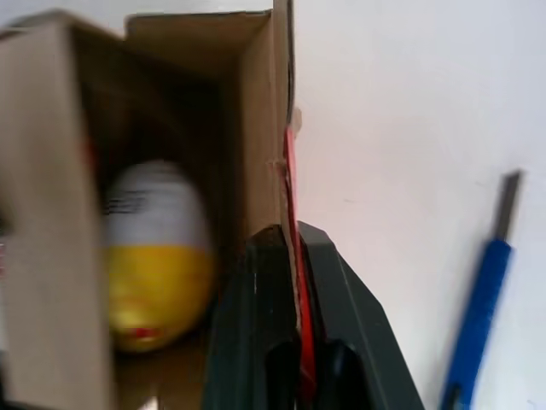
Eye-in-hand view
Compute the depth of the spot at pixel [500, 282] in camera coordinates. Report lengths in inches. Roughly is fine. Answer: 7
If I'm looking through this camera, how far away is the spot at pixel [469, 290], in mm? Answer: 195
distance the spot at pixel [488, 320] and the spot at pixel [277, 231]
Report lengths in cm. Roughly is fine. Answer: 17
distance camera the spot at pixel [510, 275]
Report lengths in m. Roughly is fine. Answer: 0.19
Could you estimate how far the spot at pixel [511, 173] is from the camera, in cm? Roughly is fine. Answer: 19
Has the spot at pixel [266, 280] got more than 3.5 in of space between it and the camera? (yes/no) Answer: No
